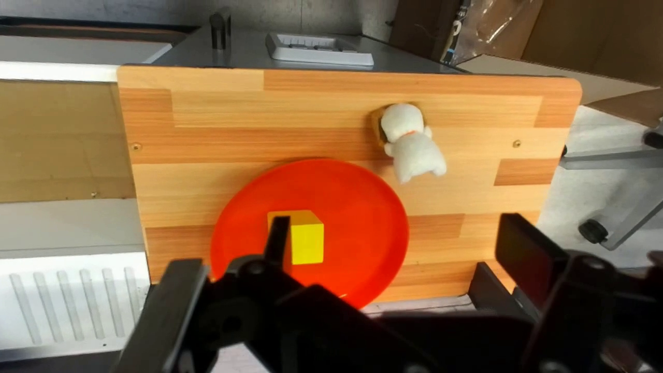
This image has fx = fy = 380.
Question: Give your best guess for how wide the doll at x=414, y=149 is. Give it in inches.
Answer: Something like 1.8 inches.

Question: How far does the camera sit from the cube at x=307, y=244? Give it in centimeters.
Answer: I'd say 33.9 centimeters.

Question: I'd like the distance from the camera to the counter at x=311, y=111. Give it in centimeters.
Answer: The camera is 32.6 centimeters from the counter at x=311, y=111.

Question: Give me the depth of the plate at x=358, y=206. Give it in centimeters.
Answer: 36.6 centimeters from the camera.

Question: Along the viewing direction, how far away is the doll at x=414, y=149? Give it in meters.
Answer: Maybe 0.321 meters.

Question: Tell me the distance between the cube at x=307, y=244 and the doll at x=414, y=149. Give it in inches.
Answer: It comes to 4.9 inches.

